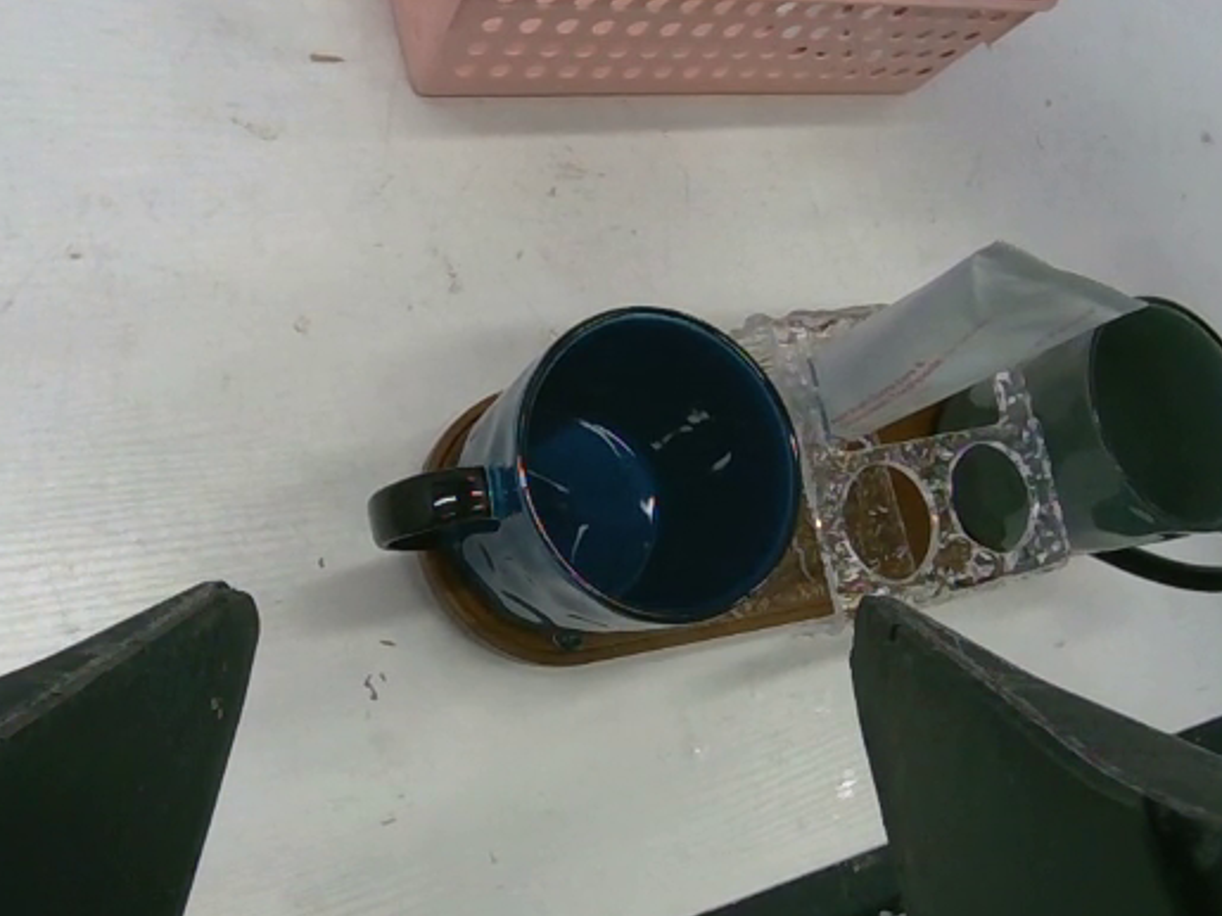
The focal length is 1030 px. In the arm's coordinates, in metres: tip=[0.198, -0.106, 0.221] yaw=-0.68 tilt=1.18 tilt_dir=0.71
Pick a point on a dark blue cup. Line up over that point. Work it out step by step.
Dark blue cup: pixel (613, 504)
Spot straight below the gripper: (303, 692)
Offset right in the picture: about 0.097 m
Offset up in the picture: about 0.067 m
Picture right, in the arm's axes = (cos(yaw), sin(yaw)) = (cos(-0.68), sin(-0.68)) = (0.778, -0.629)
Picture up, in the arm's axes = (-sin(yaw), cos(yaw)) = (0.629, 0.778)
Move = offset right * picture right + offset up * picture up = 0.097 * (0.778, -0.629) + 0.067 * (0.629, 0.778) = (0.118, -0.009) m
New position = tip + move = (0.198, -0.106) + (0.118, -0.009) = (0.316, -0.115) m
Length of the move = sqrt(0.118^2 + (-0.009)^2) = 0.118 m
Lined up to begin with (within 0.02 m)? 0.118 >= 0.02, so no
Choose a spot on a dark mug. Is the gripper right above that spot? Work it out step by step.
Dark mug: pixel (1137, 387)
Spot straight below the gripper: (303, 692)
Offset right in the picture: about 0.312 m
Offset up in the picture: about 0.128 m
Picture right, in the arm's axes = (cos(yaw), sin(yaw)) = (cos(-0.68), sin(-0.68)) = (0.778, -0.629)
Picture up, in the arm's axes = (-sin(yaw), cos(yaw)) = (0.629, 0.778)
Move = offset right * picture right + offset up * picture up = 0.312 * (0.778, -0.629) + 0.128 * (0.629, 0.778) = (0.323, -0.097) m
New position = tip + move = (0.198, -0.106) + (0.323, -0.097) = (0.521, -0.203) m
Length of the move = sqrt(0.323^2 + (-0.097)^2) = 0.337 m
Lined up (within 0.02 m)? 0.337 >= 0.02, so no
